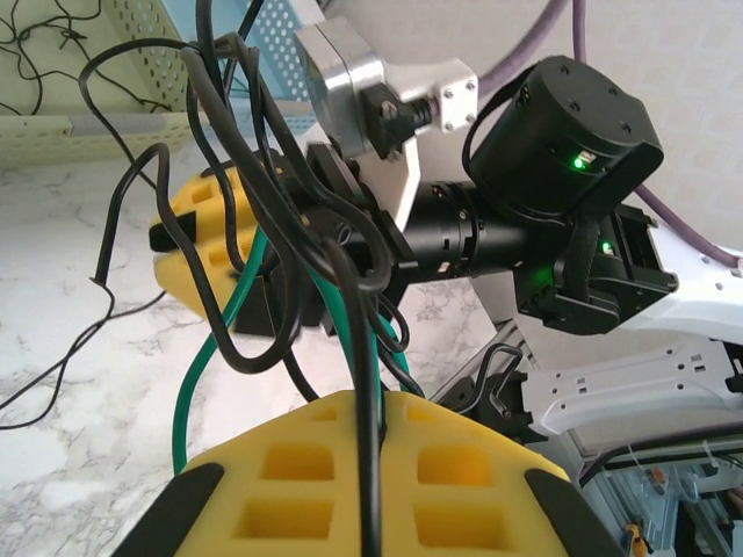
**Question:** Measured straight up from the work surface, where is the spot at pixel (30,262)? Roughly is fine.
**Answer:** Its height is 0 inches.

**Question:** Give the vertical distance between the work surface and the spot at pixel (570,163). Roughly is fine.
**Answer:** It's 14 inches up.

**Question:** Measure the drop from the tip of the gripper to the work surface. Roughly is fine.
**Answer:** I'd estimate 14 inches.

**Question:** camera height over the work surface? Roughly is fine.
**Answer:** It's 17 inches up.

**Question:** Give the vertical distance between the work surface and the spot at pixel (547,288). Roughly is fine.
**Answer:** It's 12 inches up.

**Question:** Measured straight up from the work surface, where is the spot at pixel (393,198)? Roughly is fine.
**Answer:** It's 12 inches up.

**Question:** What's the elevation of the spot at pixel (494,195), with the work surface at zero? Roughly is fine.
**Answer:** It's 13 inches up.

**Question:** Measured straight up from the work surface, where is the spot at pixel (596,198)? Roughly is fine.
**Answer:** It's 14 inches up.

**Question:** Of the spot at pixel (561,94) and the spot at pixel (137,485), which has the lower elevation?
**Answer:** It's the spot at pixel (137,485).

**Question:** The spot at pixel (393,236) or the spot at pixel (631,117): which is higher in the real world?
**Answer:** It's the spot at pixel (631,117).

